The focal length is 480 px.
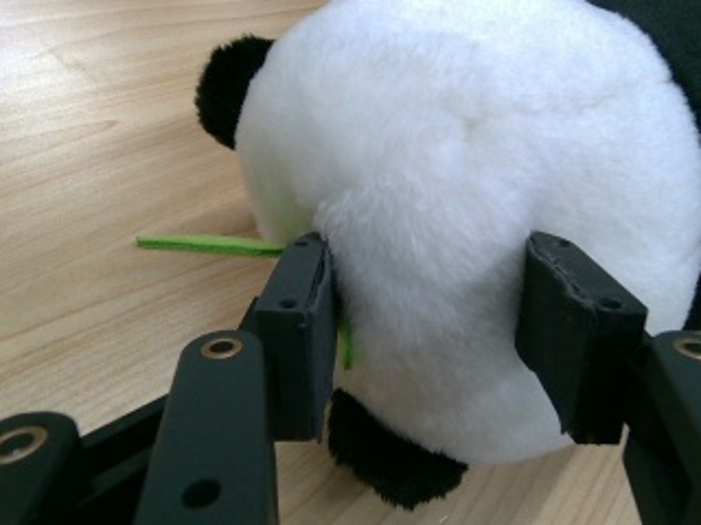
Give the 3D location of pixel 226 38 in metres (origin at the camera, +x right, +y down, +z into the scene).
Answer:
(-0.063, -0.115, 0.248)

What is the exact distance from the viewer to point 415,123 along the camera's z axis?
106mm

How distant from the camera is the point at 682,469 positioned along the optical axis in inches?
2.29

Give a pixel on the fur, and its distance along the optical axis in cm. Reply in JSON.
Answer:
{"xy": [463, 165], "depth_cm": 10.3}

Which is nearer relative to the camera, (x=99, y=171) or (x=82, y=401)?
(x=82, y=401)

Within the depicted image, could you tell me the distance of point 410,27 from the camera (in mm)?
111

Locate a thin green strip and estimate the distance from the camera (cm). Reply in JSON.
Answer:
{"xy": [207, 243], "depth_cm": 15.4}

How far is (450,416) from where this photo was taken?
11.6 centimetres

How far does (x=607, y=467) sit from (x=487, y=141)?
0.436 feet

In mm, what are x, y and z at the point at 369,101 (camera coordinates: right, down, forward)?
(4, -37, 109)

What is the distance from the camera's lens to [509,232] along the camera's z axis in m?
0.102

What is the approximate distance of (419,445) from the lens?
12.5 cm

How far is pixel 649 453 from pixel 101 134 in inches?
7.90

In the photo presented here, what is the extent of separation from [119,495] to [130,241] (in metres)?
0.117

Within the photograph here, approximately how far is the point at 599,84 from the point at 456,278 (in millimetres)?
55

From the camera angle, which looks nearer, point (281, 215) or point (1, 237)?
point (281, 215)

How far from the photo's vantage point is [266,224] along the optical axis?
0.462 ft

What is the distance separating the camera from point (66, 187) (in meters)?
0.171

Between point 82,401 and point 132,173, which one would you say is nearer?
point 82,401
